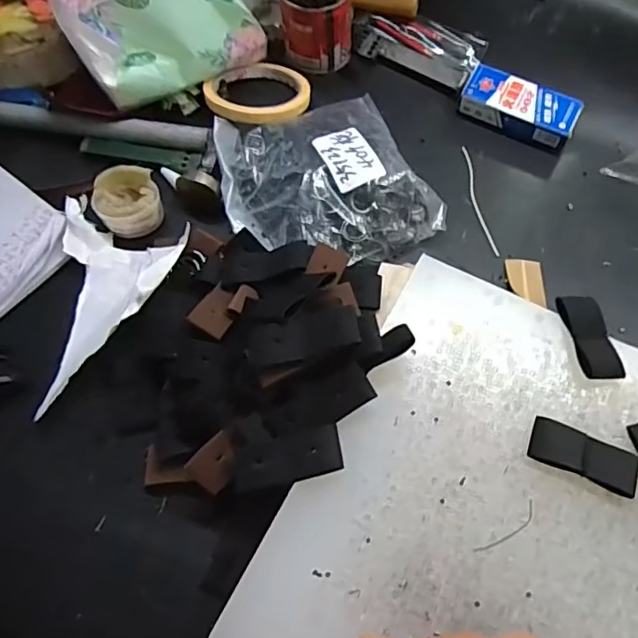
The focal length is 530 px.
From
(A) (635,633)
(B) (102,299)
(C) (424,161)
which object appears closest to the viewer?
(A) (635,633)

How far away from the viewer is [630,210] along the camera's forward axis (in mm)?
430

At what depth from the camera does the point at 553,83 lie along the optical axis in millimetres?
480

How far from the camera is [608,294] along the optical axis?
15.64 inches

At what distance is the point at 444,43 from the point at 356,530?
0.448 m

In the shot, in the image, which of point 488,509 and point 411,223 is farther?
point 411,223

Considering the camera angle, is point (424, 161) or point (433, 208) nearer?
point (433, 208)

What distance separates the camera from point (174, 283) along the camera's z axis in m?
0.388

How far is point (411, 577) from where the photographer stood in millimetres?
281

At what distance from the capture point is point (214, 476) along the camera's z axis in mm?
325

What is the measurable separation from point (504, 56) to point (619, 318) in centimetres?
27.5

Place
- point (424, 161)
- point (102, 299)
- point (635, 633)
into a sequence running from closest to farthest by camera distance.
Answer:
point (635, 633) < point (102, 299) < point (424, 161)

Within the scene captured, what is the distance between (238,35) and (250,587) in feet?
1.422

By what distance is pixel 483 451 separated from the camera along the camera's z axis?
0.306 m

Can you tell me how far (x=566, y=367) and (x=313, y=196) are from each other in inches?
8.59

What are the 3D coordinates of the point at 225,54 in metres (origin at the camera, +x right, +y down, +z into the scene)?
(-0.080, -0.232, 0.470)

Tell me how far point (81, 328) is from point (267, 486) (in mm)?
192

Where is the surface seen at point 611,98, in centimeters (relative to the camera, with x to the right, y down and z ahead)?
(27.6, -20.8, 46.7)

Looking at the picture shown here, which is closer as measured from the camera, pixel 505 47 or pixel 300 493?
pixel 300 493

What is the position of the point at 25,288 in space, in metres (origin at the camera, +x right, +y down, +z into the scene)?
(-0.213, -0.023, 0.416)

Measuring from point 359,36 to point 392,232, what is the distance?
0.234 metres

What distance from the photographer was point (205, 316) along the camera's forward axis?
0.355 metres

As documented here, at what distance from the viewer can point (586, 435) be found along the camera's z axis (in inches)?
11.91
